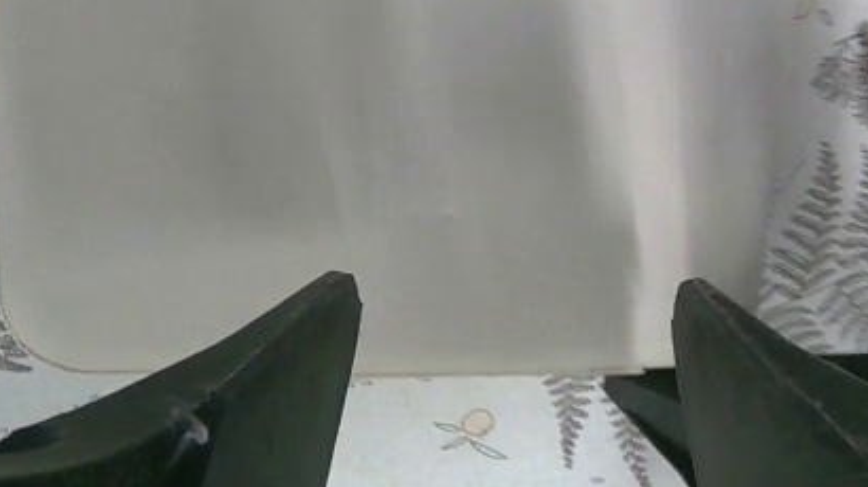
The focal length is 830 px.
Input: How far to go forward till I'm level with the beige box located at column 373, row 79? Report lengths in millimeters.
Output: ~37 mm
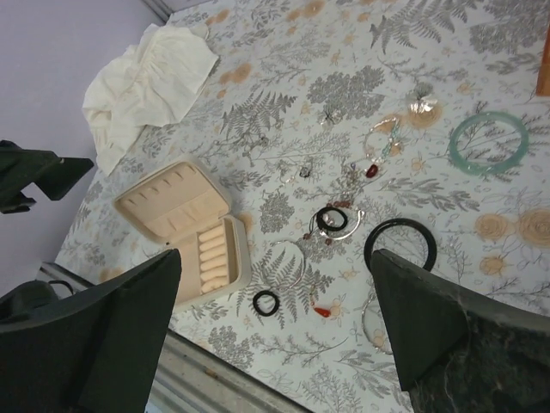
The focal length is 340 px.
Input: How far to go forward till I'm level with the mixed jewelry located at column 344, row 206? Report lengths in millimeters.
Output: ~194 mm
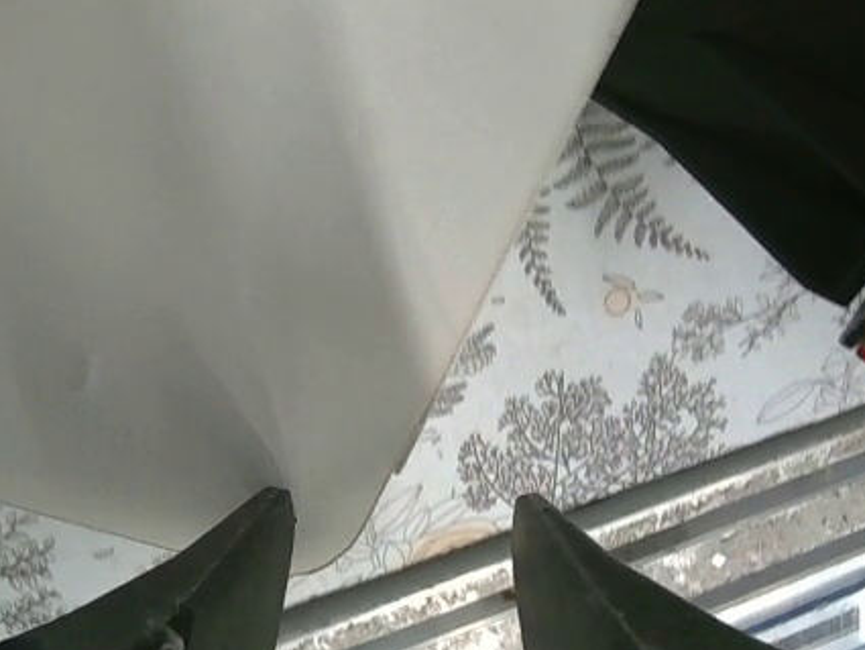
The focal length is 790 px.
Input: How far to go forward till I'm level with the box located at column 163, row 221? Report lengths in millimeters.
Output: ~24 mm
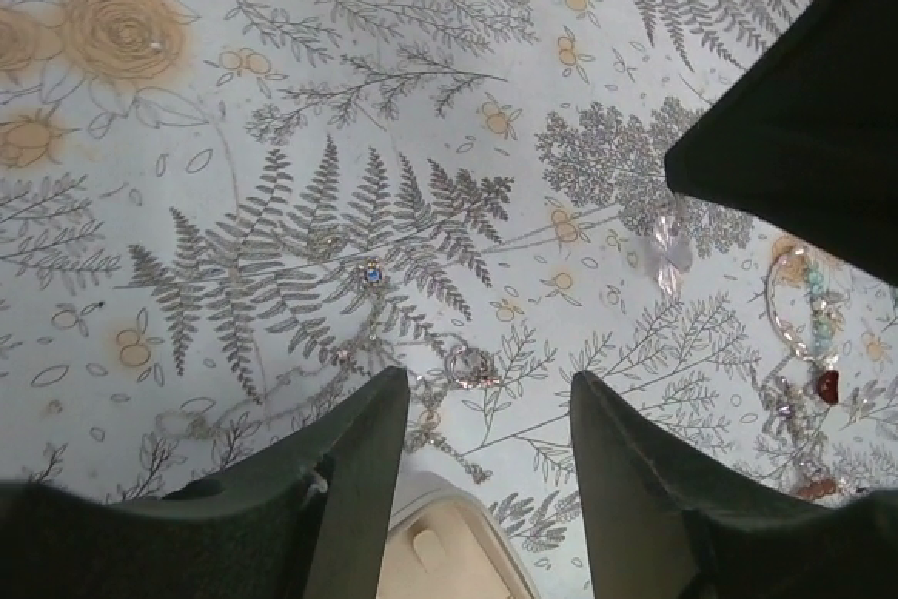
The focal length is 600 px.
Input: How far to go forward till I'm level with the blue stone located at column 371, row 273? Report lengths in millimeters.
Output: ~84 mm
